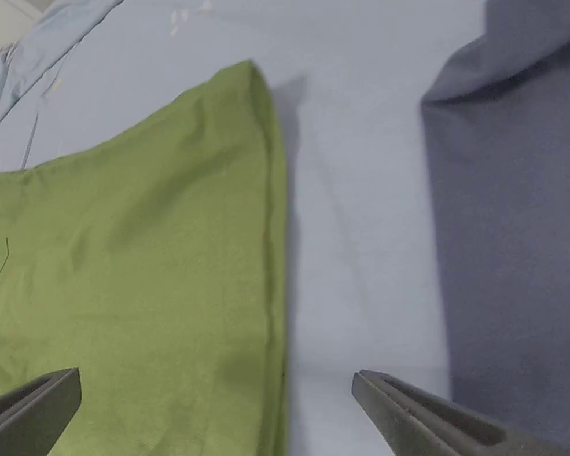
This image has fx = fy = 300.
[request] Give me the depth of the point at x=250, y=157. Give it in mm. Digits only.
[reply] 144
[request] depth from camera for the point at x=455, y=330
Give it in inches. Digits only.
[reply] 3.7
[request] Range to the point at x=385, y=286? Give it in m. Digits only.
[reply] 0.109
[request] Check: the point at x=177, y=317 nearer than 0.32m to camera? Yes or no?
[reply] Yes.
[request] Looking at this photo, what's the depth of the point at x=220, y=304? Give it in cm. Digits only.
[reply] 12.4
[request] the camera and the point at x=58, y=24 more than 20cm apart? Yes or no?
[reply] Yes.
